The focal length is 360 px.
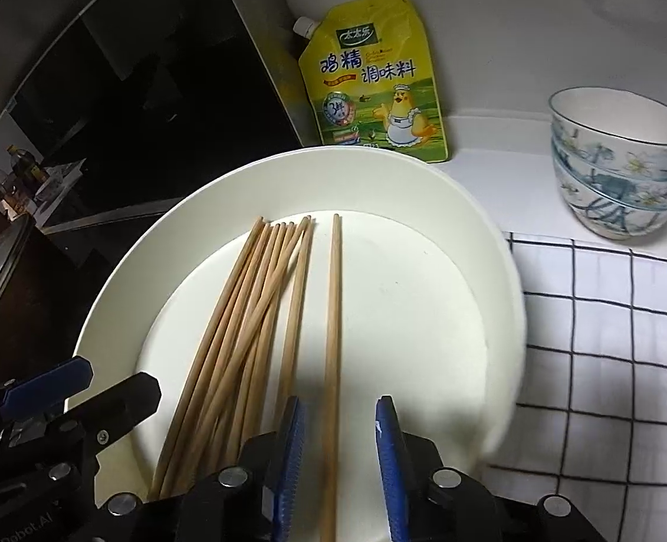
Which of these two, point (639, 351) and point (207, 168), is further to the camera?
point (207, 168)

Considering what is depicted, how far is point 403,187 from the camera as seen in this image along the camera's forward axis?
0.24m

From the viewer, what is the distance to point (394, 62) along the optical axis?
0.954ft

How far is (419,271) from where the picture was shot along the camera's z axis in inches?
9.21

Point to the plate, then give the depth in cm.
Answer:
(508, 290), 14.7 cm

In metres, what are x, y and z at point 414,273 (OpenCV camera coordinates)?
(0.053, 0.001, 0.234)

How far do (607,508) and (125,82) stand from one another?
54.0cm

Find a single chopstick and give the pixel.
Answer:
[334, 308]

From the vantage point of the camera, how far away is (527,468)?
0.514 ft

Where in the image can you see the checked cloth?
(661,367)

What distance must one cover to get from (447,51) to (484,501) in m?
0.34

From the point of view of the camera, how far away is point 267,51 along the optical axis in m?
0.27

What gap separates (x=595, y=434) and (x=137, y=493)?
289mm

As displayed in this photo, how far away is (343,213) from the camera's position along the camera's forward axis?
0.946 feet

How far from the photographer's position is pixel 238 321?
25.1cm

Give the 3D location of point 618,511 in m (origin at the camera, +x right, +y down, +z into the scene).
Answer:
(0.161, 0.125, 0.119)

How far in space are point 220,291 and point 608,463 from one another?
300 mm

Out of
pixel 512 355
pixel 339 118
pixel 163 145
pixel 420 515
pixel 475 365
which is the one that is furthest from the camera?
pixel 163 145

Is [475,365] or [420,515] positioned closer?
[420,515]

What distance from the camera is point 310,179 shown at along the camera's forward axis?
0.28 meters
